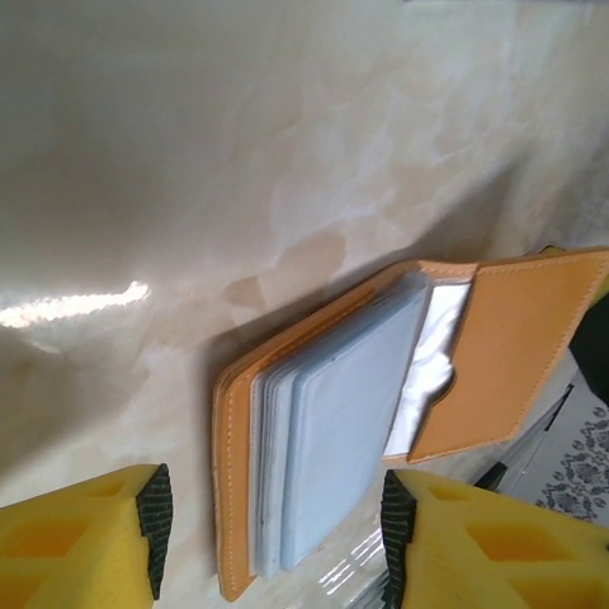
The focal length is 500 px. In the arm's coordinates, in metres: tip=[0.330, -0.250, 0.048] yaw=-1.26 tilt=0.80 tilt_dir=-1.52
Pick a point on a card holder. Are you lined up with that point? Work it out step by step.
Card holder: pixel (525, 305)
Going straight down, the gripper lands at: (174, 397)
Gap right in the image ≈ 0.122 m
Gap up in the image ≈ -0.019 m (measured in the arm's xy plane; from this camera angle, the point appears above the landing spot)
Image right, in the arm's axes = (cos(yaw), sin(yaw)) = (cos(-1.26), sin(-1.26)) = (0.306, -0.952)
Image up, in the arm's axes = (-sin(yaw), cos(yaw)) = (0.952, 0.306)
Move = gap right × image right + gap up × image up = 0.122 × (0.306, -0.952) + (-0.019) × (0.952, 0.306) = (0.019, -0.122) m
Goal = tip + move = (0.330, -0.250) + (0.019, -0.122) = (0.349, -0.372) m
Length of the move = √(0.019² + (-0.122)²) = 0.123 m
Lined up (within 0.02 m)? 0.123 ≥ 0.02, so no
